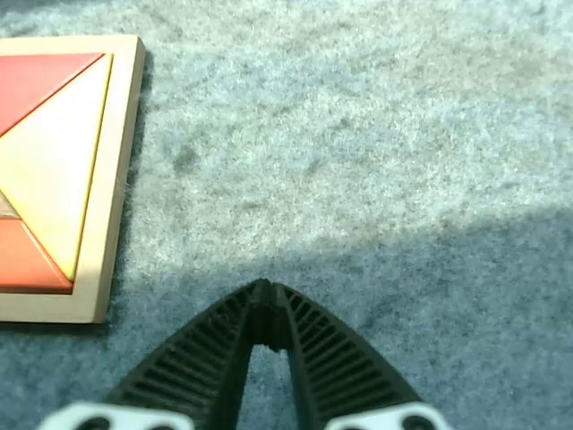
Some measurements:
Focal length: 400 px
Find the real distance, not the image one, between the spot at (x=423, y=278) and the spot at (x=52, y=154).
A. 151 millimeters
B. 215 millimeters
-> A. 151 millimeters
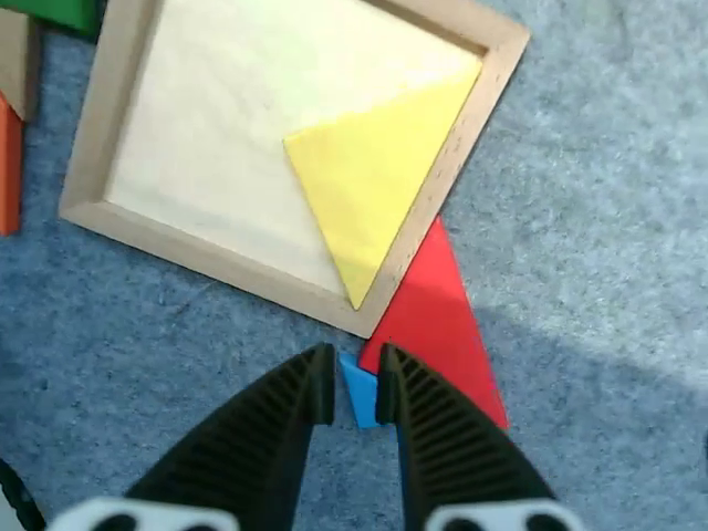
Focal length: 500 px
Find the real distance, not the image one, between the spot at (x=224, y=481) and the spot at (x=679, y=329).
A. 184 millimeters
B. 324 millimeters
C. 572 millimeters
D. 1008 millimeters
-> A. 184 millimeters
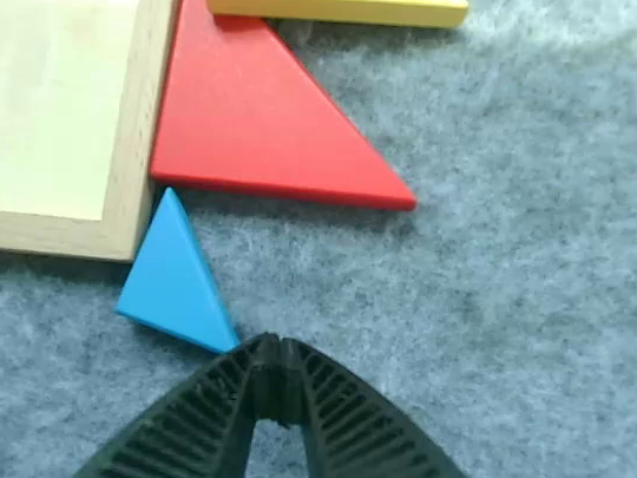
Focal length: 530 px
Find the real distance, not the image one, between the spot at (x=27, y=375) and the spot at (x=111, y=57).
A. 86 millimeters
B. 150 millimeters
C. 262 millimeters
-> A. 86 millimeters
